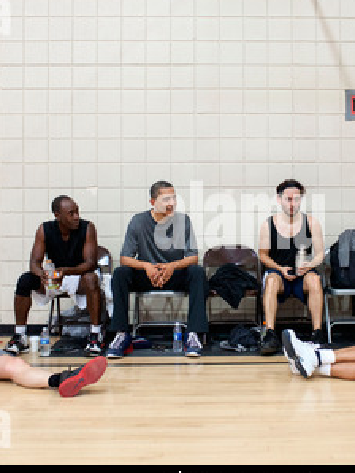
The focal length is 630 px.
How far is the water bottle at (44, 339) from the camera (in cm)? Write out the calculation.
Endpoints: (45, 326), (44, 356)
Actual size ≈ 22.4 cm
Size in the image = √((45 - 44)² + (356 - 326)²) = 30 px
Depth = focal length × actual size / size in the image = 630 × 22.4 / 30 = 470.4 cm
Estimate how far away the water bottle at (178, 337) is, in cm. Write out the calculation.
Endpoints: (178, 322), (177, 353)
Actual size ≈ 24.0 cm
Size in the image = √((178 - 177)² + (353 - 322)²) = 31 px
Depth = focal length × actual size / size in the image = 630 × 24.0 / 31 = 487.7 cm
